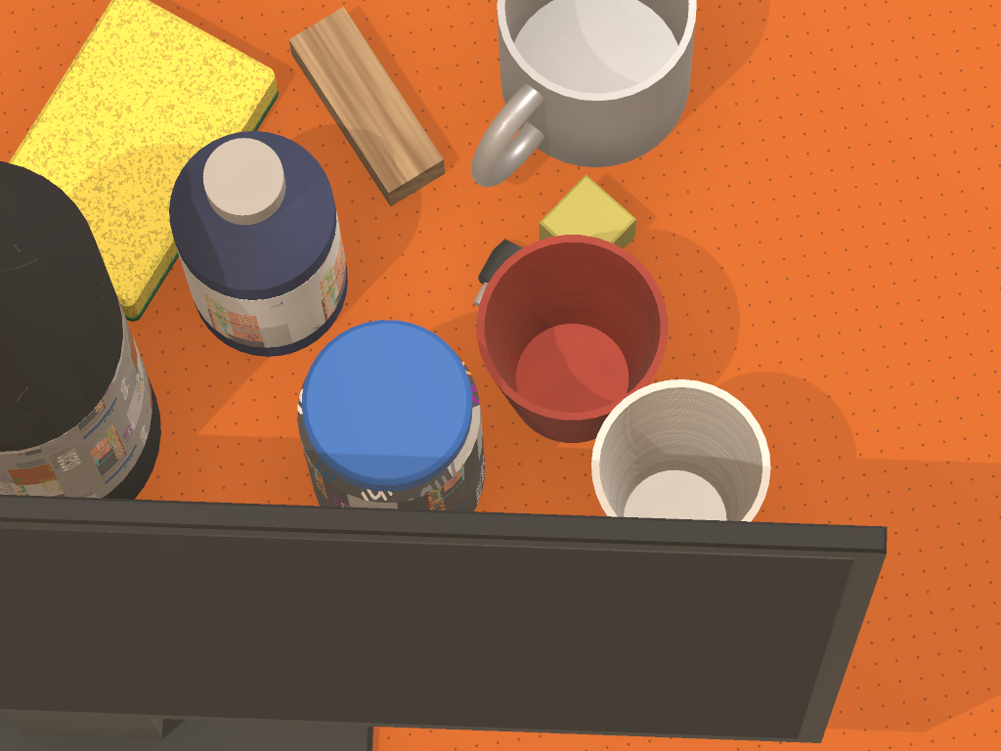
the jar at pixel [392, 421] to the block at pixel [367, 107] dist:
0.2 m
